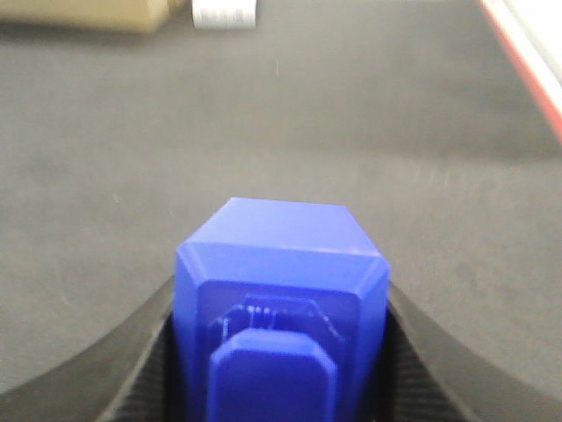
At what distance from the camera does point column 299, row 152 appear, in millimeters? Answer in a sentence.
The distance between the lens and point column 299, row 152 is 634mm.

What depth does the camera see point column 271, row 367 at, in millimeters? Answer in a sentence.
The camera is separated from point column 271, row 367 by 80mm.

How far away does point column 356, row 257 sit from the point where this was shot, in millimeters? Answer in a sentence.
Point column 356, row 257 sits 95mm from the camera.

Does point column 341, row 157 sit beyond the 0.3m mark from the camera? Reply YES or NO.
YES

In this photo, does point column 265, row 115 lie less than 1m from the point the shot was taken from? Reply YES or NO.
YES

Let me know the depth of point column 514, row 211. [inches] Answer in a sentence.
Measured from the camera, point column 514, row 211 is 21.3in away.

